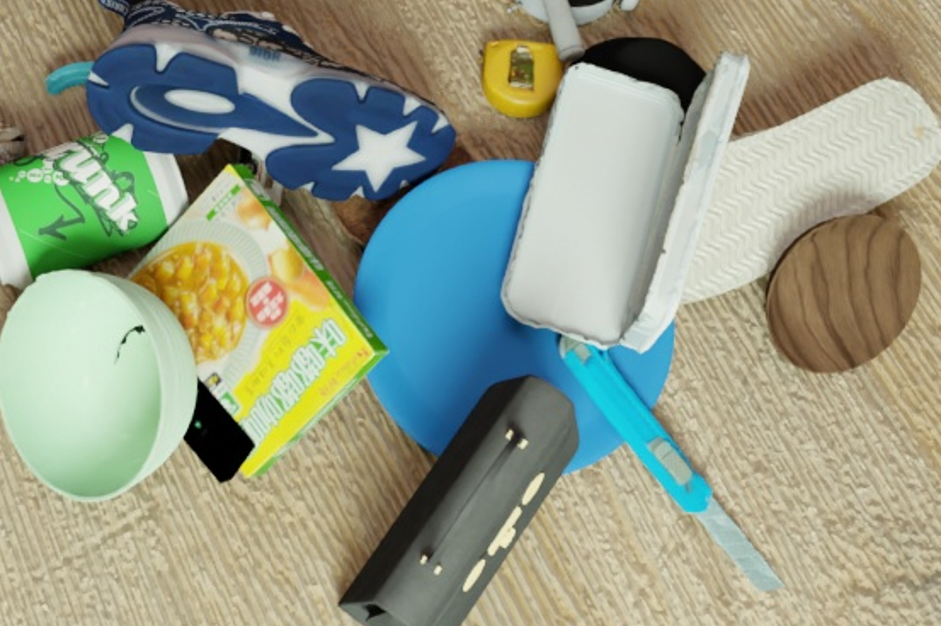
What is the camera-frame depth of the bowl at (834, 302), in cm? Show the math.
Edges: (842, 217), (842, 372)
Actual size across the view ~ 10.8 cm
Size in the image = 372 - 217 = 155 px
Focal length ~ 1560 px
Distance from the camera = focal length * actual size / size in the image = 1560 * 10.8 / 155 = 108.7 cm
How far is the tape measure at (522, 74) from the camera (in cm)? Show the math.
Edges: (481, 77), (562, 77)
Actual size across the view ~ 6.1 cm
Size in the image = 562 - 481 = 81 px
Distance from the camera = focal length * actual size / size in the image = 1560 * 6.1 / 81 = 117.5 cm
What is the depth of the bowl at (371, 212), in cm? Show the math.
Edges: (348, 235), (461, 144)
Actual size across the view ~ 10.6 cm
Size in the image = sqrt((461 - 348)**2 + (235 - 144)**2) = 145 px
Distance from the camera = focal length * actual size / size in the image = 1560 * 10.6 / 145 = 114.0 cm
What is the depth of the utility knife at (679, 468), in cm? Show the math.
Edges: (569, 338), (766, 591)
Actual size across the view ~ 21.5 cm
Size in the image = sqrt((766 - 569)**2 + (591 - 338)**2) = 321 px
Distance from the camera = focal length * actual size / size in the image = 1560 * 21.5 / 321 = 104.5 cm
